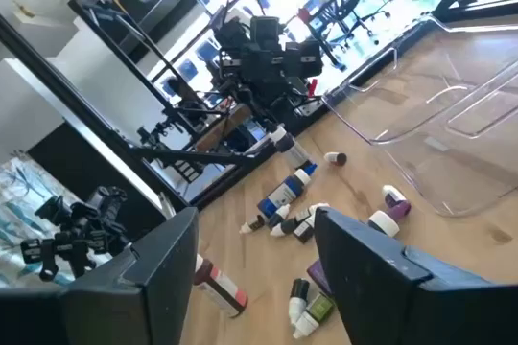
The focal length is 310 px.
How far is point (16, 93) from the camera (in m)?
2.888
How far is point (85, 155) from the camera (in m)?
2.896
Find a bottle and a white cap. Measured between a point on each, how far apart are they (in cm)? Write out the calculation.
Bottle: pixel (212, 282), depth ≈ 37.5 cm
White cap: pixel (381, 218), depth ≈ 30.3 cm
Gap across the image ≈ 19.0 cm
Depth gap = 37.5 − 30.3 = 7.2 cm
Total distance = √(gap across the image² + depth gap²) = √(19.0² + 7.2²) = 20.3 cm
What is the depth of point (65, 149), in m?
2.869
